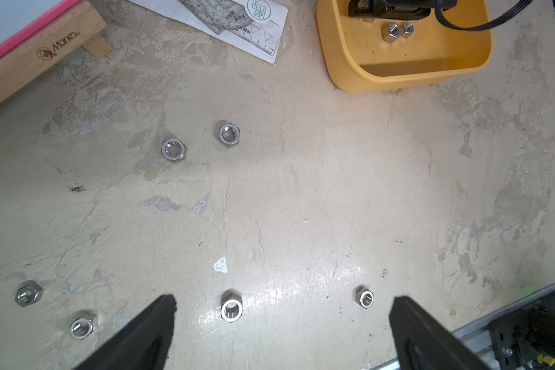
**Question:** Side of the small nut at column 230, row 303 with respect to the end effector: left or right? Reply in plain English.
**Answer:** Confirmed: left.

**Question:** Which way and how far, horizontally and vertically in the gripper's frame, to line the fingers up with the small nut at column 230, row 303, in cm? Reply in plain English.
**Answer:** In the gripper's own frame, pointing the fingers straight at the small nut at column 230, row 303 calls for a shift of 6.4 cm left and 14.5 cm down.

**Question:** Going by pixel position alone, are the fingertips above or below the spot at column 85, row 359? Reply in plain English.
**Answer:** In the photo, the fingertips are above the spot at column 85, row 359.

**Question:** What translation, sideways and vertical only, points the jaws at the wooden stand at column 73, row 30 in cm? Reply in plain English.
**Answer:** Move 18.3 cm left and 10.7 cm up to align with the wooden stand.

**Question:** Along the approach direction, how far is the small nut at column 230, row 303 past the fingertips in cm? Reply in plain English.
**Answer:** That'd be 10.7 cm.

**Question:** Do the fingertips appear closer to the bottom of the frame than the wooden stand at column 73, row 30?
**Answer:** Yes.

